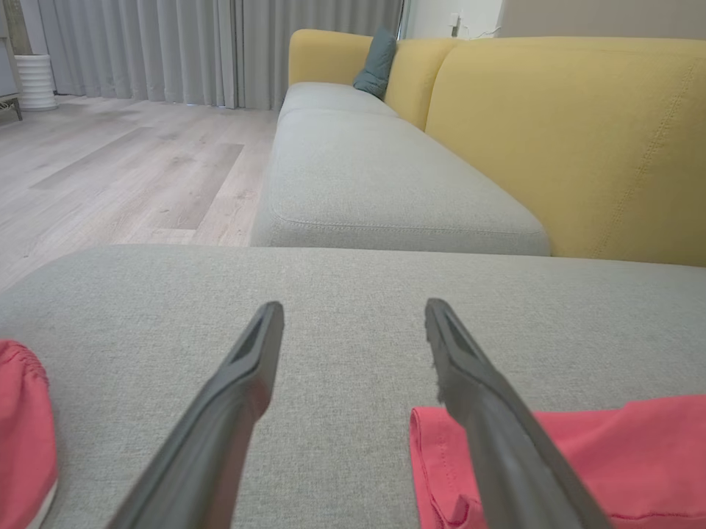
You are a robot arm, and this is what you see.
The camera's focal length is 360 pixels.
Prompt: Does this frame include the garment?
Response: Yes

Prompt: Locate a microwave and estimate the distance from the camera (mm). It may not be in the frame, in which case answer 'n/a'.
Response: n/a

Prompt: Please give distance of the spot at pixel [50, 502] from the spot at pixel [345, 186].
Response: It comes to 599 mm.

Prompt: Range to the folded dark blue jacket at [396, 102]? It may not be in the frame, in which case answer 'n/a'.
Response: n/a

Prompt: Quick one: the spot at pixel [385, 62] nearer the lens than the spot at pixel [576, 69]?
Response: No

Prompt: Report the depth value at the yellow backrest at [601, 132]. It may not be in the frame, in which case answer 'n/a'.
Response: The camera is 638 mm from the yellow backrest at [601, 132].

